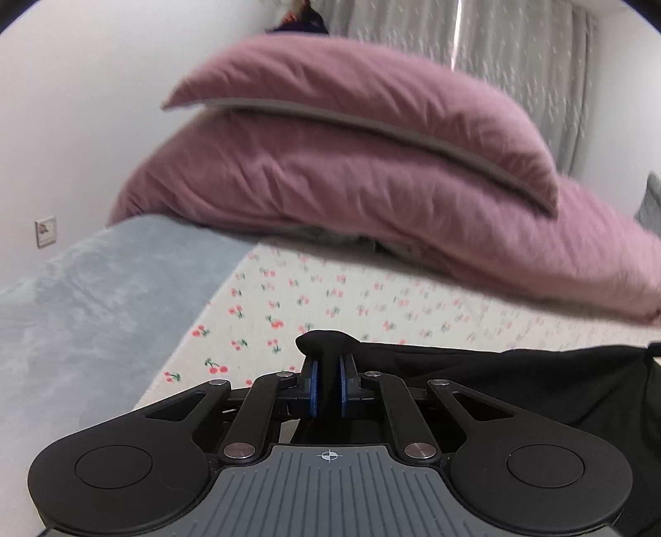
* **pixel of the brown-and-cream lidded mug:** brown-and-cream lidded mug not visible
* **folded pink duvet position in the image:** (372, 178)
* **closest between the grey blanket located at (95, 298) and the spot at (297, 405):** the spot at (297, 405)
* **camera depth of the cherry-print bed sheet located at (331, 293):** 34 centimetres
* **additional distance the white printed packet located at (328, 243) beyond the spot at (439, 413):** not in frame
